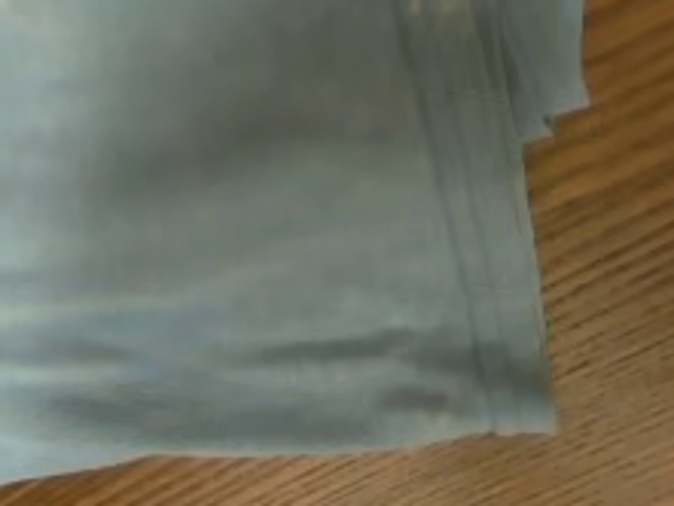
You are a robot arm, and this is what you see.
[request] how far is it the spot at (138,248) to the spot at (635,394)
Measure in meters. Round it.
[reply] Approx. 0.13 m
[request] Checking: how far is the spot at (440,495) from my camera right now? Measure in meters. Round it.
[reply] Approx. 0.27 m
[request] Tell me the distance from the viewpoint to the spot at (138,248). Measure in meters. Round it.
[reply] Approx. 0.24 m
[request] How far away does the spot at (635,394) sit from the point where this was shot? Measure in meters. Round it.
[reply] Approx. 0.26 m
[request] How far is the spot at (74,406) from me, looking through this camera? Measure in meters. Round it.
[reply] Approx. 0.26 m
